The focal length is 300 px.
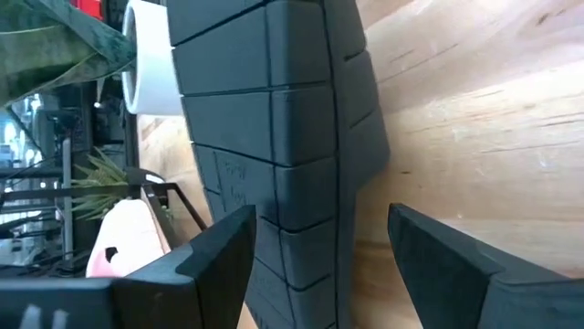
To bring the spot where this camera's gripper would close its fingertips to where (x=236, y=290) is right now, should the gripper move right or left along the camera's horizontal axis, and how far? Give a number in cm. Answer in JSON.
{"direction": "left", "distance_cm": 2.7}

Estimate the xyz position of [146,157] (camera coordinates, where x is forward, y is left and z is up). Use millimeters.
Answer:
(599, 309, 16)

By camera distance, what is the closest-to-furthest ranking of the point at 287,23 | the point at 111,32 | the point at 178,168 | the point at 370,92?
1. the point at 287,23
2. the point at 370,92
3. the point at 111,32
4. the point at 178,168

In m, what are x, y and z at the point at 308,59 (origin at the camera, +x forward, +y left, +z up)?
(0.087, -0.003, 0.031)

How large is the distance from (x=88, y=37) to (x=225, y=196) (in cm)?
18.5

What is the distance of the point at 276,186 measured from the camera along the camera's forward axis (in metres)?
0.104

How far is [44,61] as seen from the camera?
204 mm

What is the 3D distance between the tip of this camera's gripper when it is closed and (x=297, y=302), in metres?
0.040

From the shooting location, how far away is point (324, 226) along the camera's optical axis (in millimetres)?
110

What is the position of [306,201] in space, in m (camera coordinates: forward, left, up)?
(0.103, -0.003, -0.013)

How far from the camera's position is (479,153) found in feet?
0.359

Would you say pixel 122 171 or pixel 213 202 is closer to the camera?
pixel 213 202

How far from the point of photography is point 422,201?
12.7cm

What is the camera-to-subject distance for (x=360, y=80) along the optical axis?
0.106m

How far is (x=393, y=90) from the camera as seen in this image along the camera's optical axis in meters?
0.137

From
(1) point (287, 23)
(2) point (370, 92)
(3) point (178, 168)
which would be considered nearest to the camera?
(1) point (287, 23)

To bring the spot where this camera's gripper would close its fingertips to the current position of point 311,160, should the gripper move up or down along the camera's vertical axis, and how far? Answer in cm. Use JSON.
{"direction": "up", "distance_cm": 2.0}

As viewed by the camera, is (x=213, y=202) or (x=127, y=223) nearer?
(x=213, y=202)

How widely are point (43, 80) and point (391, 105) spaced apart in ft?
0.803

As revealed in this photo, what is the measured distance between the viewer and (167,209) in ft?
1.474

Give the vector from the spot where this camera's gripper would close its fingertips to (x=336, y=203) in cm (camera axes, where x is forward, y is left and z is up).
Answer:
(0.1, -0.4, 0.4)

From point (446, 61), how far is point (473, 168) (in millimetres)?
44

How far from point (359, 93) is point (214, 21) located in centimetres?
5.7

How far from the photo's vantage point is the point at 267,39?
3.41 inches

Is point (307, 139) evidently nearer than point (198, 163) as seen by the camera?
Yes

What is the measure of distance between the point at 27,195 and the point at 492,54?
18.15 inches

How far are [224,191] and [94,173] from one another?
381mm
